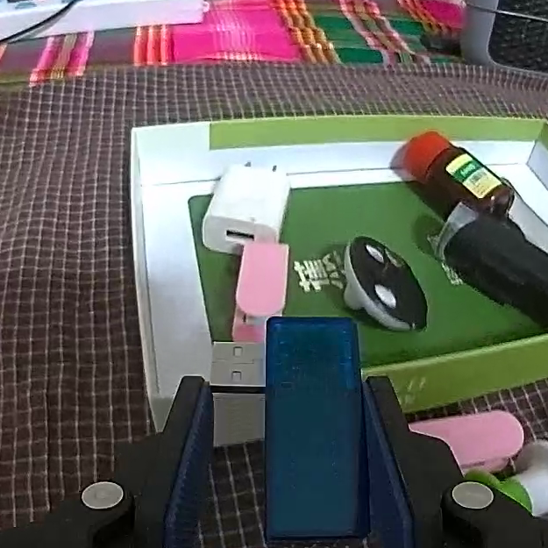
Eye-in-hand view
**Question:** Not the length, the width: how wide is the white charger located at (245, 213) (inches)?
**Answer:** 1.3 in.

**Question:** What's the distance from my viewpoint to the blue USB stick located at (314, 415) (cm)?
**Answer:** 11.2 cm.

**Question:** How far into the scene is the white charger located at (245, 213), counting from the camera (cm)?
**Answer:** 22.8 cm.

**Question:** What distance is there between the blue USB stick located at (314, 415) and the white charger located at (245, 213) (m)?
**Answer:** 0.129 m.

